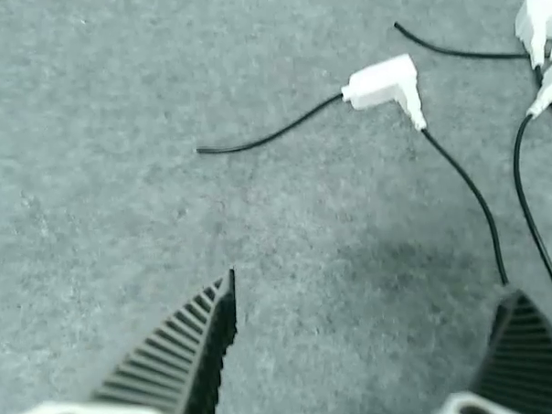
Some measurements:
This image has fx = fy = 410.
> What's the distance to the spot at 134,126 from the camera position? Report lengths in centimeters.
The camera is separated from the spot at 134,126 by 35.1 cm.
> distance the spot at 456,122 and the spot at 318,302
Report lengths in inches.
Measured in 3D, the distance from the spot at 456,122 to the spot at 318,302 is 7.0 in.
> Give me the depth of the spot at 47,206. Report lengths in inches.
The depth of the spot at 47,206 is 13.0 in.
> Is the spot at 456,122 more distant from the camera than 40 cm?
No.
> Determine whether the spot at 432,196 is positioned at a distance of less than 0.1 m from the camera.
No.
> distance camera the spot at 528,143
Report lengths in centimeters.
The range from the camera to the spot at 528,143 is 31.5 cm.
